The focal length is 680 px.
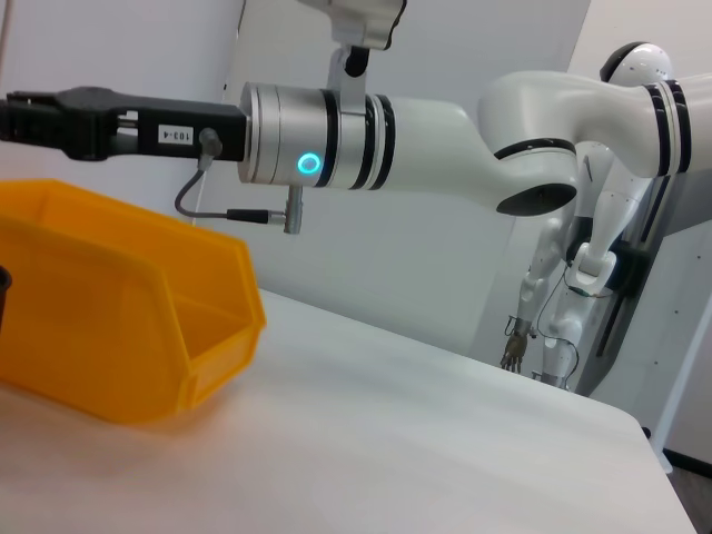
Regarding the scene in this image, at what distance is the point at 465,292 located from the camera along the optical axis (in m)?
0.869

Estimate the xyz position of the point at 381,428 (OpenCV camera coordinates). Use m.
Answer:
(0.027, 0.135, 0.575)

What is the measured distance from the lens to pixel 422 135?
1.609 ft

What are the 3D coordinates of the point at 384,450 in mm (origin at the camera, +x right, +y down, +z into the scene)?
(28, 144, 540)

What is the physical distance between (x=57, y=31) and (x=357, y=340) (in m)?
0.441

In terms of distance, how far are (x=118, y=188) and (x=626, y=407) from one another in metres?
1.761

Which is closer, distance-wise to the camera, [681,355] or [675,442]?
[681,355]

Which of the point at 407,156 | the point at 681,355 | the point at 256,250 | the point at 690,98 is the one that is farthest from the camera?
the point at 681,355

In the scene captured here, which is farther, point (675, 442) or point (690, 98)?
point (675, 442)

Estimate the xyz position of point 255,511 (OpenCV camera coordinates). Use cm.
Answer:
(-5.7, 14.7, 41.5)

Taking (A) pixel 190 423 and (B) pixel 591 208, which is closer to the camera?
(A) pixel 190 423

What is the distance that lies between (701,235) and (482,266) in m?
1.300

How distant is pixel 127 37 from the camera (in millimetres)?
637

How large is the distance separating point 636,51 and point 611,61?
9.3cm

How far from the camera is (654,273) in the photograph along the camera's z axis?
1.962 metres

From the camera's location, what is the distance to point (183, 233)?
22.03 inches

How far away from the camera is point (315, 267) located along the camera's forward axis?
2.974 feet

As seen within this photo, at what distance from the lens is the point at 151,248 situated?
56.6 cm

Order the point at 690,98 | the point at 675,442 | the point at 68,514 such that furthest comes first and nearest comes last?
1. the point at 675,442
2. the point at 690,98
3. the point at 68,514

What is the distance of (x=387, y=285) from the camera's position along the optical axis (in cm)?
88.9

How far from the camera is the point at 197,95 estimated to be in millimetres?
824

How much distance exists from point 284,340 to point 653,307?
155.9cm

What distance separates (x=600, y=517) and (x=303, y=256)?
50.2cm
